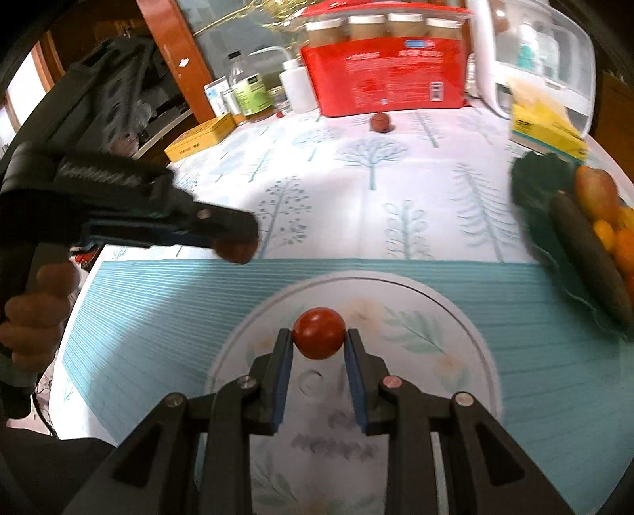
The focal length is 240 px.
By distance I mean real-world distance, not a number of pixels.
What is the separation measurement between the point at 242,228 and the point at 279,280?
7.4 cm

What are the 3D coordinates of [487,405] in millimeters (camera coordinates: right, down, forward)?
(102, 81, 103)

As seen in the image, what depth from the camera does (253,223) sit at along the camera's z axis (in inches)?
5.42

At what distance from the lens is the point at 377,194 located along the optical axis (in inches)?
8.93

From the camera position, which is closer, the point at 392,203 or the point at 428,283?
the point at 428,283

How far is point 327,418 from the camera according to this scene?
0.421ft

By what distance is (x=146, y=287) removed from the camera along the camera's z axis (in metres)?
0.25

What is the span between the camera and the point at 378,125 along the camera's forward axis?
0.29m

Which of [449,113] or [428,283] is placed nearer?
[428,283]

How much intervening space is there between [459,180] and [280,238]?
0.645 ft

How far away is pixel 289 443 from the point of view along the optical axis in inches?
4.87

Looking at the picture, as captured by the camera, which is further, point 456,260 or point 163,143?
point 163,143

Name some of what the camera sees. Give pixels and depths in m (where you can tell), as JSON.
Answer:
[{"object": "red cherry tomato", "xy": [319, 332], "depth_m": 0.111}, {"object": "plate", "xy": [531, 185]}]

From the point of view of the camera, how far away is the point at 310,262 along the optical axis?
20.0 cm

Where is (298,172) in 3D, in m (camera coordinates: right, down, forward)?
(-0.025, -0.128, 0.289)

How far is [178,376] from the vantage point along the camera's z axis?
0.554 feet

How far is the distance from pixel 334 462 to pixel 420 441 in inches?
3.71

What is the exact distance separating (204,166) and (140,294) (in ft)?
0.94
